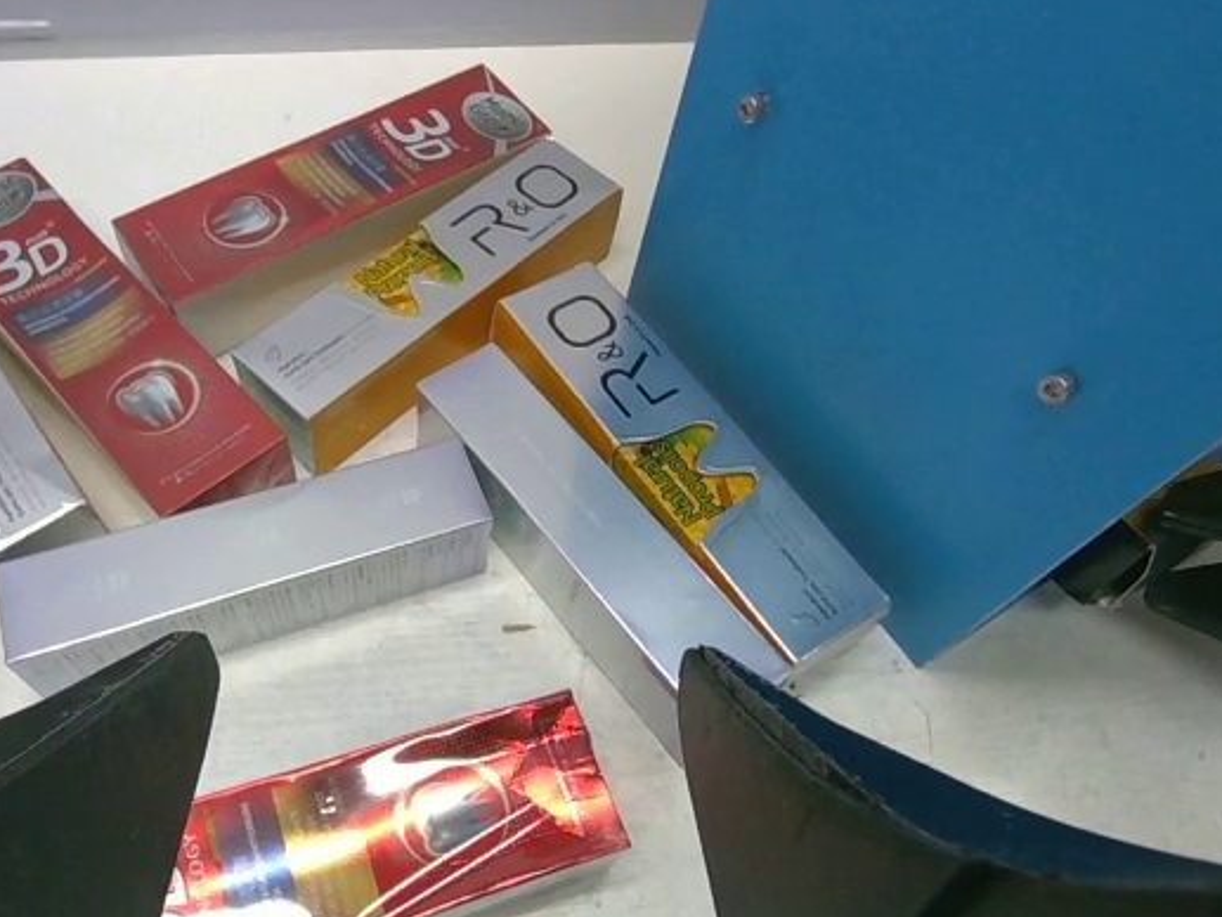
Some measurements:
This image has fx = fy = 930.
Ignoring horizontal offset, is the red box seen at (131, 374) down or up from the silver box seen at (273, 563) in the frame? Answer: up
is a 2 cm opening between the fingers too small for the silver box seen at (273, 563)? Answer: yes
Centring the silver box seen at (273, 563) horizontally in the frame: does it need to travel right or left? Answer: right
